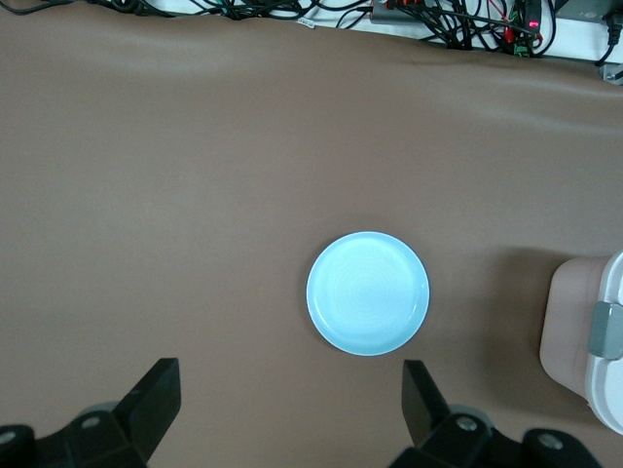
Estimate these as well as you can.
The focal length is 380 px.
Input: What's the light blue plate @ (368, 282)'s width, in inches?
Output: 7.3 in
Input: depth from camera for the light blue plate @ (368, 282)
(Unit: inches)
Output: 22.9 in
